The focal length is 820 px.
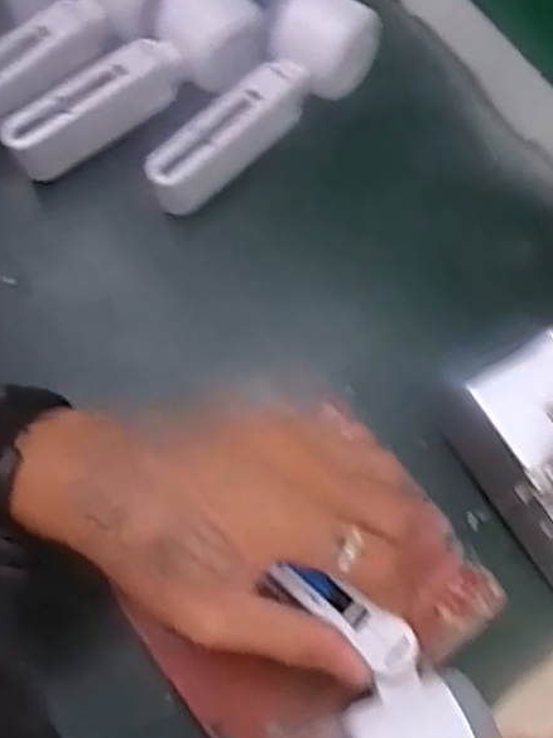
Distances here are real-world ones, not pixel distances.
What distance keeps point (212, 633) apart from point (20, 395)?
0.130m

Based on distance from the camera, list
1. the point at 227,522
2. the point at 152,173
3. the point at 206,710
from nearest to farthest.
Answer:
the point at 227,522 → the point at 206,710 → the point at 152,173

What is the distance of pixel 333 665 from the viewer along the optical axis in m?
0.327

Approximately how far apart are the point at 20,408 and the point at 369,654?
17.8cm

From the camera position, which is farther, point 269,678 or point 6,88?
point 6,88

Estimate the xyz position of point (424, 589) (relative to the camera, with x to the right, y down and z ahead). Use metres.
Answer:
(0.069, 0.102, 0.376)

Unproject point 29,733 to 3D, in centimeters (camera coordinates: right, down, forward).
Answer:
(-15.1, 22.4, 51.6)

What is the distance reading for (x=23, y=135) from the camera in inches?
18.06

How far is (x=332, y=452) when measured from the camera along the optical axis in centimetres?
33.9

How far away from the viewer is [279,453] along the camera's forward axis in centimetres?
33.0

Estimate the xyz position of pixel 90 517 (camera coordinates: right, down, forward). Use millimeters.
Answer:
(-73, 59, 330)

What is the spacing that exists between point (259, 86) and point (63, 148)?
11.7 centimetres

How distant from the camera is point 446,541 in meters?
0.383

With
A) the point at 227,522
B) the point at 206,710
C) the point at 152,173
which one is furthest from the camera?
the point at 152,173

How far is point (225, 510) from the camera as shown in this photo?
12.24 inches

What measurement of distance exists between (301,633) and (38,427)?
13.7 centimetres

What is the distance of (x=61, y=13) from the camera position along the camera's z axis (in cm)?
46.9

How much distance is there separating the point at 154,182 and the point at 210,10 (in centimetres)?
10.4

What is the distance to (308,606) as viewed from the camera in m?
0.334

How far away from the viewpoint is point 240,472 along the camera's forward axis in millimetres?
323

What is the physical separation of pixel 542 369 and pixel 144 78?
274 millimetres

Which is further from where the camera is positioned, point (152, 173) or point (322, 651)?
point (152, 173)

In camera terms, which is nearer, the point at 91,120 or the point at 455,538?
the point at 455,538
